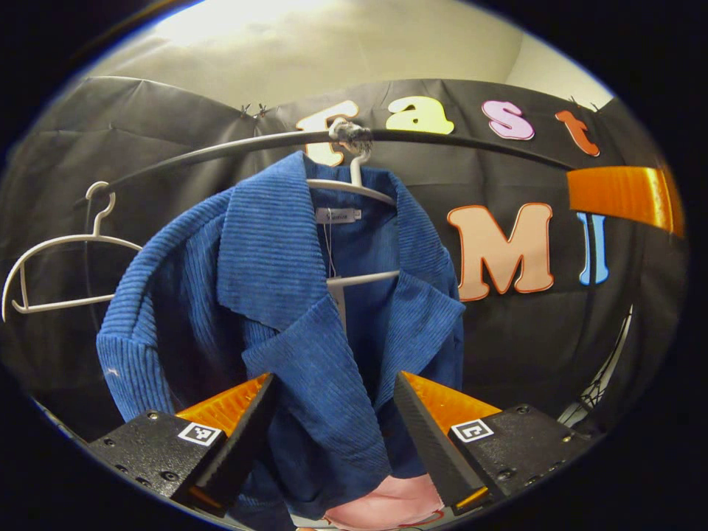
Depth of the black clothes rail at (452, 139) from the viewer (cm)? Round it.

23 cm

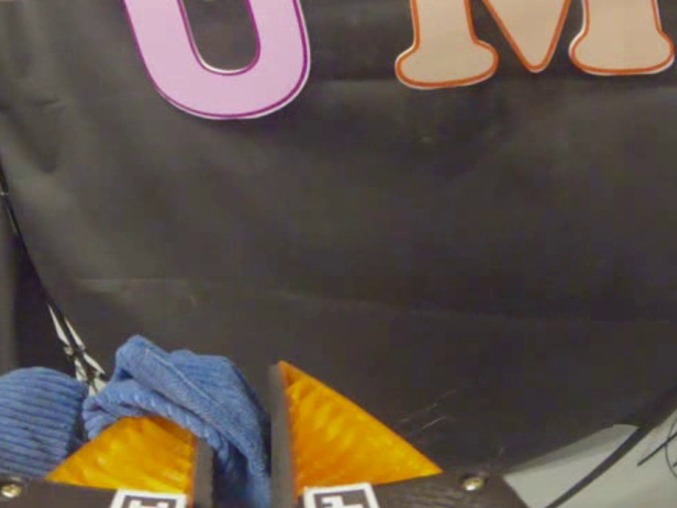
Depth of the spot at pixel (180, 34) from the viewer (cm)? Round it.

44 cm

